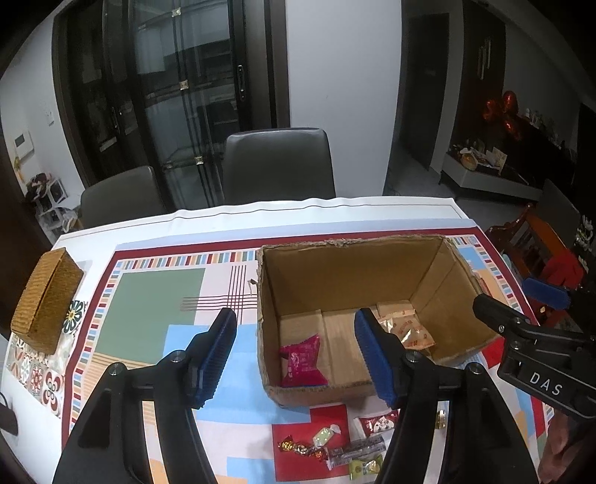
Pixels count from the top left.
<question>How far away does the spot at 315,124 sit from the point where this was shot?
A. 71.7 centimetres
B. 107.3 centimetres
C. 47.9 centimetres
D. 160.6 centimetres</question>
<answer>B</answer>
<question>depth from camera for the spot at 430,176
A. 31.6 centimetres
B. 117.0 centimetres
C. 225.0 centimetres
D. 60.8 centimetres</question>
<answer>C</answer>
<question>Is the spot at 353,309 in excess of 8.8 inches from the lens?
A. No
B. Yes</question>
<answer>B</answer>
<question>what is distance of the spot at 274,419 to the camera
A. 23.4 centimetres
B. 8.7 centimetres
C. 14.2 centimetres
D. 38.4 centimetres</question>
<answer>A</answer>
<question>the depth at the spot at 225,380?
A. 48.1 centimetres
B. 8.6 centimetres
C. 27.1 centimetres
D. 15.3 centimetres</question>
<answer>C</answer>
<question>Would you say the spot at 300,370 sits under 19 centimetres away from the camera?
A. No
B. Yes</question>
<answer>A</answer>
